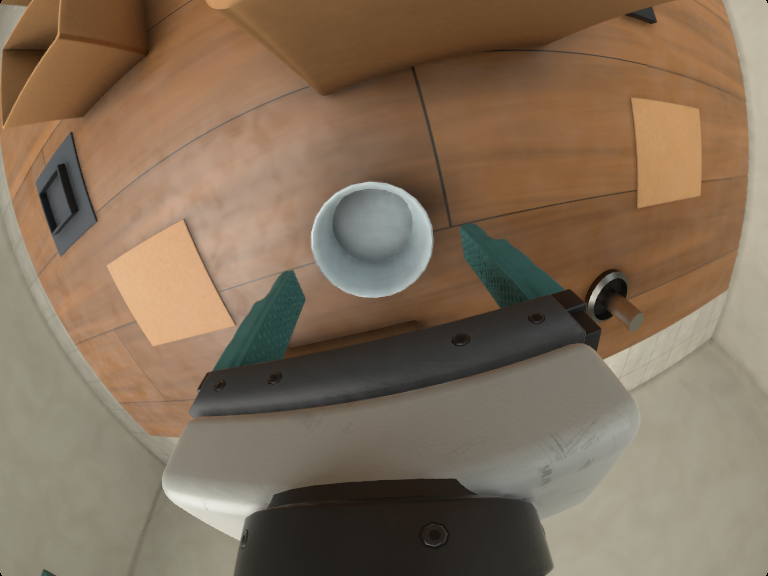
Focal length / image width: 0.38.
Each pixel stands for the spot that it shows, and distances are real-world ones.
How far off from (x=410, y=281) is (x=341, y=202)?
8.3 cm

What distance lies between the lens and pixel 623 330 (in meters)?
0.299

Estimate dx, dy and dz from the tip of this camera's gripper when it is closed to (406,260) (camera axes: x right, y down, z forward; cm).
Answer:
(2.0, -0.5, 3.2)

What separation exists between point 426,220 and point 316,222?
0.227ft

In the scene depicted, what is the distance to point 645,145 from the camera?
0.605 feet

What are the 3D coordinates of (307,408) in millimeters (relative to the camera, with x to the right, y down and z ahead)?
(-18, 28, 62)

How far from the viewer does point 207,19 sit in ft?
0.432

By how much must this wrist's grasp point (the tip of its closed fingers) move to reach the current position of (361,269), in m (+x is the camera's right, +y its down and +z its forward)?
(-0.014, 0.001, 0.041)

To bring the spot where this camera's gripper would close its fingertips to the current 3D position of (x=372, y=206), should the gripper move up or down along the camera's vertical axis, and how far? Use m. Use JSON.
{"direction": "up", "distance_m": 0.048}

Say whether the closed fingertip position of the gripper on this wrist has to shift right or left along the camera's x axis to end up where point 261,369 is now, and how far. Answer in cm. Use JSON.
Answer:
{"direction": "left", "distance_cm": 3.3}

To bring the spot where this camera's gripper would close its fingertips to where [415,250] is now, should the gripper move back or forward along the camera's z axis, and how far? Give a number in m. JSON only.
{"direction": "forward", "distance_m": 0.024}

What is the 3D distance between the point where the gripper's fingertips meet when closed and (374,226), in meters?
0.053

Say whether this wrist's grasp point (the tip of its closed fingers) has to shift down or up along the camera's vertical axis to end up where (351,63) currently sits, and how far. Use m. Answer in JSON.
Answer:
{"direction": "up", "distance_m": 0.106}

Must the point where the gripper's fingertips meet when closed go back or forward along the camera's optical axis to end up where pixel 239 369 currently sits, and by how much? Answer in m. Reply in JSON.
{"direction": "back", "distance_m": 0.105}

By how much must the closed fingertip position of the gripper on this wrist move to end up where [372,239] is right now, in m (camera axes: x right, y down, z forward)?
(-0.006, -0.024, 0.046)

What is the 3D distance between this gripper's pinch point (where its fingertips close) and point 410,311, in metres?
0.095

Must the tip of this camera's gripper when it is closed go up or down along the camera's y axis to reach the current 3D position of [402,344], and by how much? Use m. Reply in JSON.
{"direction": "down", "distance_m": 0.030}

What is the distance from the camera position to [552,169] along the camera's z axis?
8.14 inches

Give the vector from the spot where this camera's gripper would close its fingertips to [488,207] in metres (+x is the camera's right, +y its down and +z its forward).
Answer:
(0.091, -0.052, 0.038)

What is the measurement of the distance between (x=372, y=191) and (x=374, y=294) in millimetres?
80
